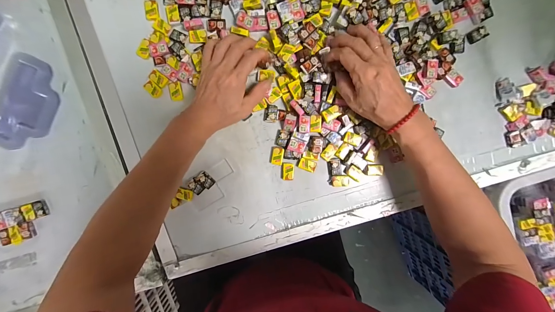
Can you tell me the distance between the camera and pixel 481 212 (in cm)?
27.4

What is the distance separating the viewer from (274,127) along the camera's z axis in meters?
0.369

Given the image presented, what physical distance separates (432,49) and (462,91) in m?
0.083

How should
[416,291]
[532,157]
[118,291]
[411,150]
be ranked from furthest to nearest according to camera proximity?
[416,291] > [532,157] > [411,150] > [118,291]

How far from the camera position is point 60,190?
1.253 ft

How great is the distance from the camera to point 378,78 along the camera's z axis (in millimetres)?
288

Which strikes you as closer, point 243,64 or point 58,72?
point 243,64

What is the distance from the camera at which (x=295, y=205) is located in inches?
15.03

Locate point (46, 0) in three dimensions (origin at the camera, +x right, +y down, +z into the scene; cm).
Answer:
(-34.8, -23.4, 35.7)

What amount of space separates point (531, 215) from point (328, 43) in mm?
502

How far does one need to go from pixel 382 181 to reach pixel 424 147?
0.103m

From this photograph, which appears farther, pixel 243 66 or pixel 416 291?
pixel 416 291

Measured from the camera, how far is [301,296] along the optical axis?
309 mm

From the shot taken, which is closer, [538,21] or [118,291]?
[118,291]

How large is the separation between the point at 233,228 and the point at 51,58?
38.1cm

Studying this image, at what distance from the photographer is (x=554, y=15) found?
14.02 inches

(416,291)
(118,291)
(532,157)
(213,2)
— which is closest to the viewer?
(118,291)

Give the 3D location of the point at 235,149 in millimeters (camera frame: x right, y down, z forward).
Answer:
(-67, -10, 374)

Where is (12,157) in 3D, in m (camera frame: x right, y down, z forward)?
(-0.415, 0.003, 0.371)

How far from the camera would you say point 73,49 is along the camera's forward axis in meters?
0.361

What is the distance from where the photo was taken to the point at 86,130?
1.232 feet

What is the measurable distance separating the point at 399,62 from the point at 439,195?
0.648 feet

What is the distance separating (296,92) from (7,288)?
1.954ft
